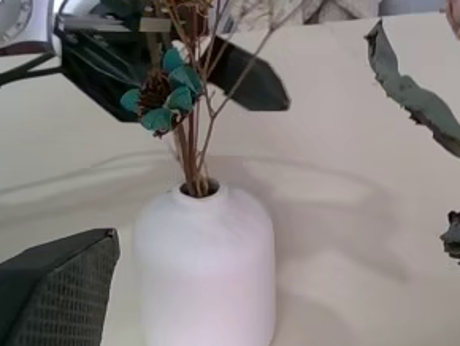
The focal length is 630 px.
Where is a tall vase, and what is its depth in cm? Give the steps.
Location: (203, 249)
Endpoints: (138, 284), (274, 278)
Apparent size = sqrt((274 - 138)**2 + (284 - 278)**2) = 136 px
Actual size ~ 7.1 cm
Distance from the camera = focal length * actual size / apparent size = 630 * 7.1 / 136 = 32.9 cm
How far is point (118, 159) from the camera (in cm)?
52.8
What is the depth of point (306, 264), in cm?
42.9
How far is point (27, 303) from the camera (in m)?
0.070
